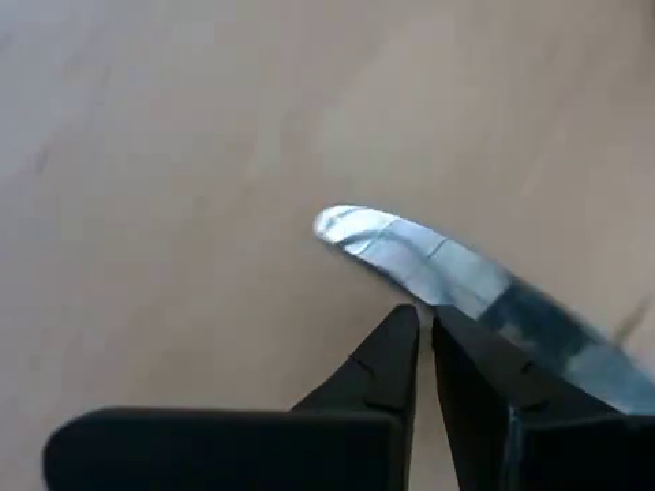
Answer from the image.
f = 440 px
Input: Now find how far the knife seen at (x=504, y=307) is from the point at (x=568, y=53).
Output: 0.077 meters
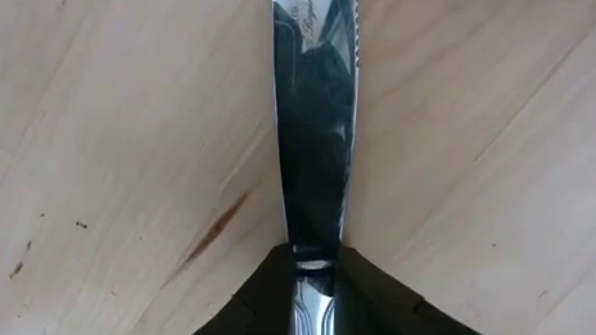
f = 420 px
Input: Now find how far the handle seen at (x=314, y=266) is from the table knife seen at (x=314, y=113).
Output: 0.035 meters
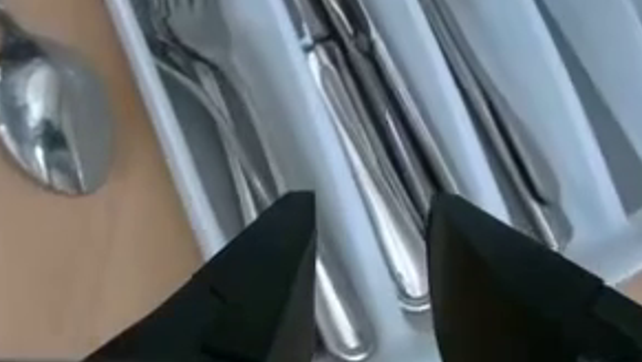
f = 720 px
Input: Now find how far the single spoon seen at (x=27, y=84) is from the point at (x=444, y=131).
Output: 0.161 meters
